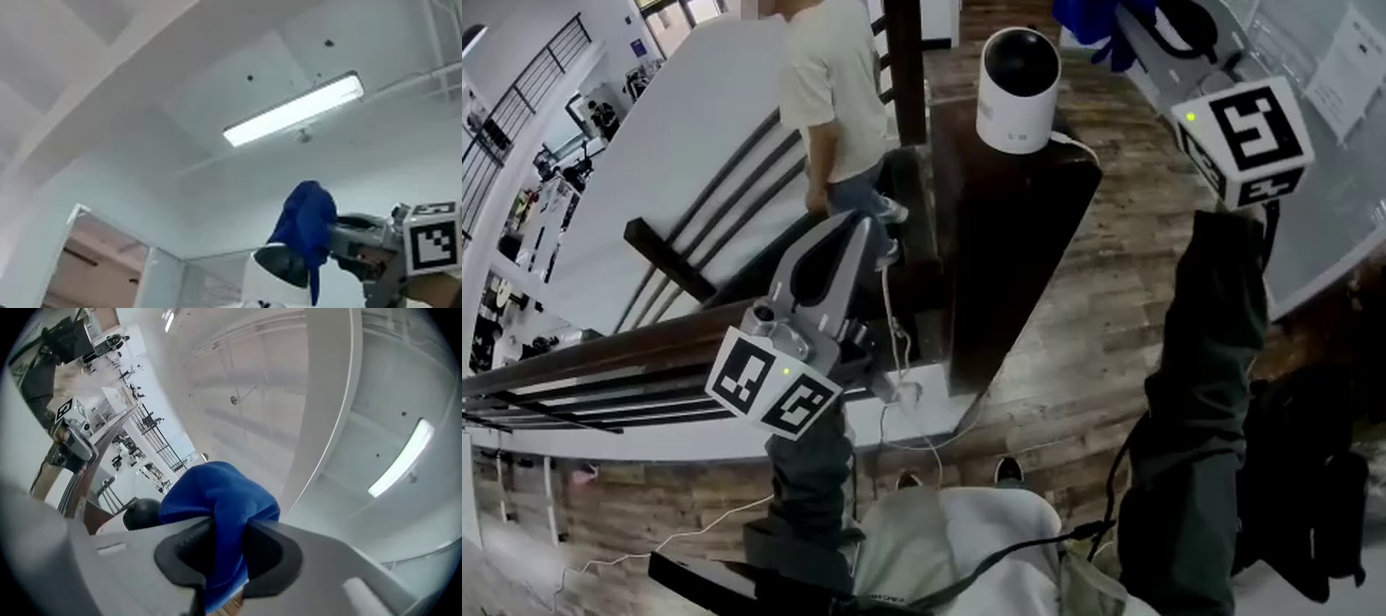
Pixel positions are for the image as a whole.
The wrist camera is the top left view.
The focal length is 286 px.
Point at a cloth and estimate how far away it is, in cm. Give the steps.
Location: (309, 225)
Edge pixels: (272, 233), (330, 246)
Apparent size = sqrt((330 - 272)^2 + (246 - 233)^2) = 59 px
Physical size ≈ 7.7 cm
Distance = focal length * physical size / apparent size = 286 * 7.7 / 59 = 37.3 cm
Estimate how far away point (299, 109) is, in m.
2.252
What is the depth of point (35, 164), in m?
1.644
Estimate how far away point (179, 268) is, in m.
3.185
